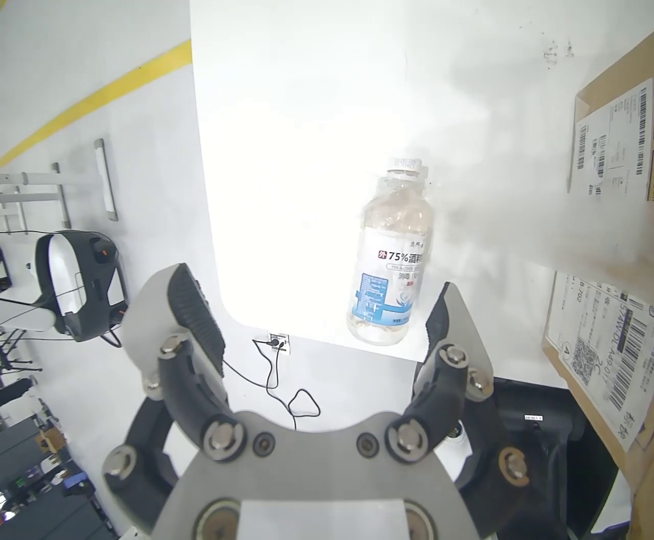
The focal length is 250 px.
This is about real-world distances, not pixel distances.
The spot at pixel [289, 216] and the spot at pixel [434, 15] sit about 244 millimetres from each other.
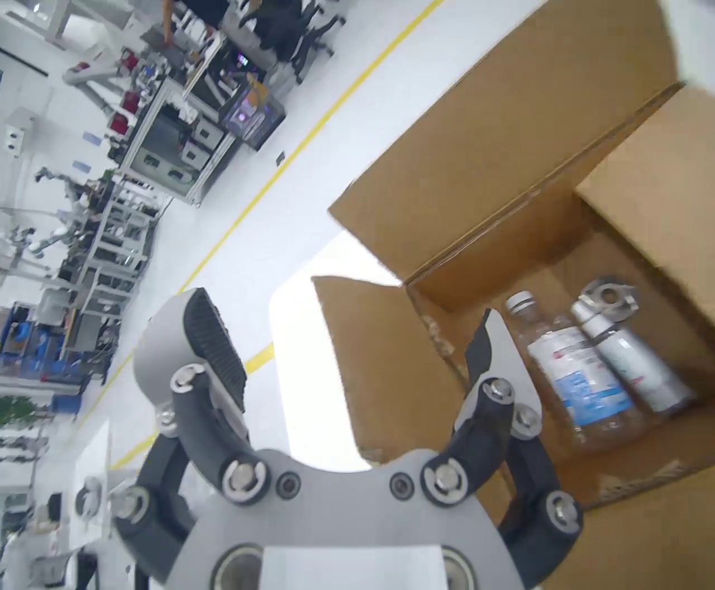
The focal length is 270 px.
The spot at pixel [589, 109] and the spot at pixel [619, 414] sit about 270 millimetres from each other.
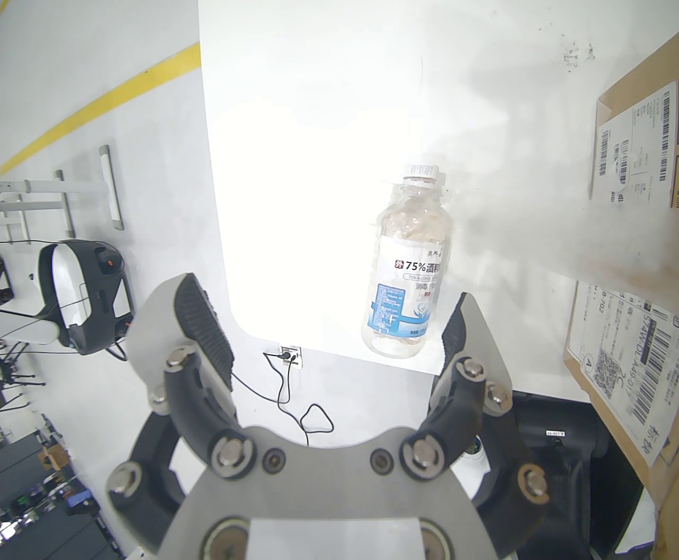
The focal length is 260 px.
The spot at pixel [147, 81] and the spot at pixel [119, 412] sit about 2522 millimetres from each other.
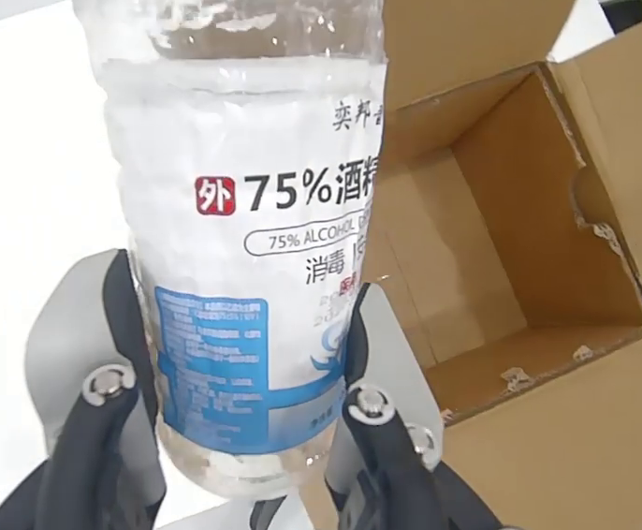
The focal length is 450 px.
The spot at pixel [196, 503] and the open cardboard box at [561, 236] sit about 439 millimetres from each other.
